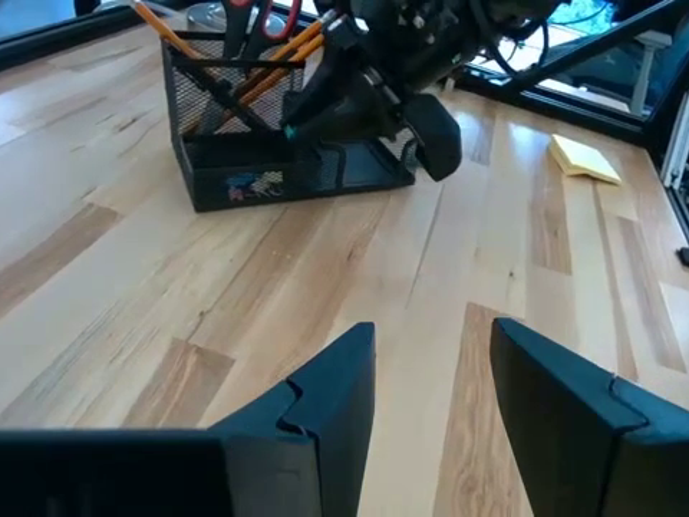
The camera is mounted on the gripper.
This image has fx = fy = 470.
### What's the straight-line gap from fingertip to the organizer at <244, 167>?
0.300 m

